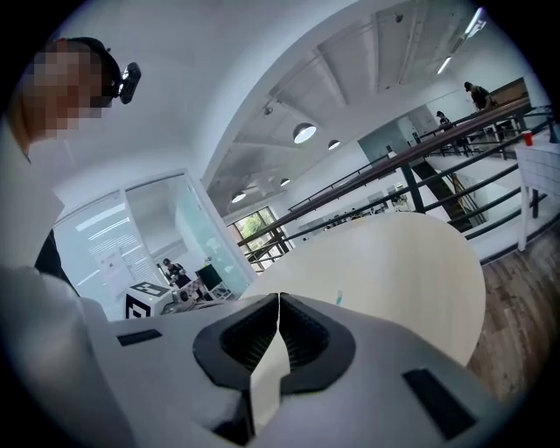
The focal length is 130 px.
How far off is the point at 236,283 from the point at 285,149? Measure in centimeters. around 501 cm
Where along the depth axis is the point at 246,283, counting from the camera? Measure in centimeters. around 197 cm
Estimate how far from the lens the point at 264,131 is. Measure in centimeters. around 358 cm
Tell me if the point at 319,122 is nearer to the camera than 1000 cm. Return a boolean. true
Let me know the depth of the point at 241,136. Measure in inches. around 127 in
